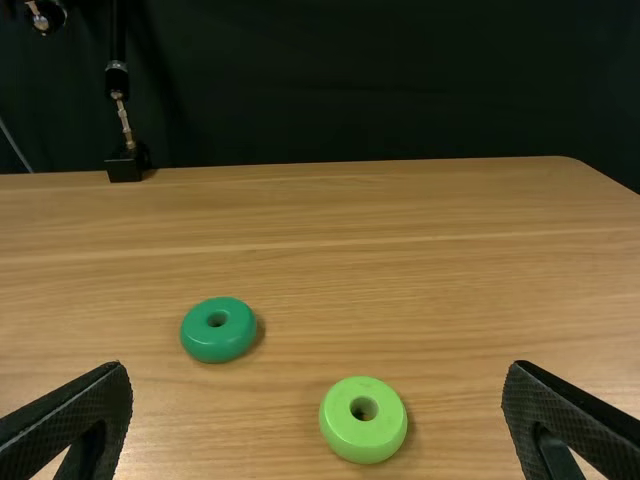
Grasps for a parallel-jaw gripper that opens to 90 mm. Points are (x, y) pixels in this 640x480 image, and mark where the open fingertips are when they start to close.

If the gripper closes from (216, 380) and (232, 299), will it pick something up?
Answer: Yes

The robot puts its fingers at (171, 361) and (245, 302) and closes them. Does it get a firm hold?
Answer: Yes

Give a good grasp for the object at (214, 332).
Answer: [[167, 348], [269, 323]]

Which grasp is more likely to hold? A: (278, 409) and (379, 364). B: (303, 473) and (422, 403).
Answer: B

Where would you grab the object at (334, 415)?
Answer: [[303, 417], [423, 437]]

